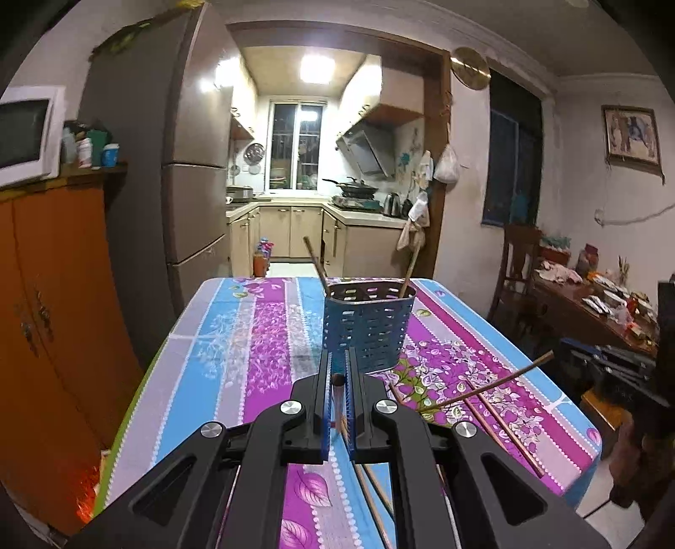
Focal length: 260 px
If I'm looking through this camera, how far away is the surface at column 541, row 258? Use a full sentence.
The distance from the camera to the surface at column 541, row 258 is 1.67 metres.
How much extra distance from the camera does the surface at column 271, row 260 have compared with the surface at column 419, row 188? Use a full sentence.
Relative to the camera, the surface at column 271, row 260 is deeper than the surface at column 419, row 188 by 1.59 metres.
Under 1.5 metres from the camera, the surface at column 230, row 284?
yes
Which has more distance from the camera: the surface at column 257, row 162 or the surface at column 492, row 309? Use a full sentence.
Of the surface at column 492, row 309 and the surface at column 257, row 162, the camera is farther from the surface at column 257, row 162.
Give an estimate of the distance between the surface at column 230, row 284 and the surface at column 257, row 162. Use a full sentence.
The estimated distance from the surface at column 257, row 162 to the surface at column 230, row 284 is 3.04 metres.
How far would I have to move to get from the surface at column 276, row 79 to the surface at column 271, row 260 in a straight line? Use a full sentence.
Between the surface at column 276, row 79 and the surface at column 271, row 260, the distance is 2.34 metres.
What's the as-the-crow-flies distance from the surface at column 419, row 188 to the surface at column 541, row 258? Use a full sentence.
Measured in 3D, the distance from the surface at column 419, row 188 to the surface at column 541, row 258 is 1.21 metres.
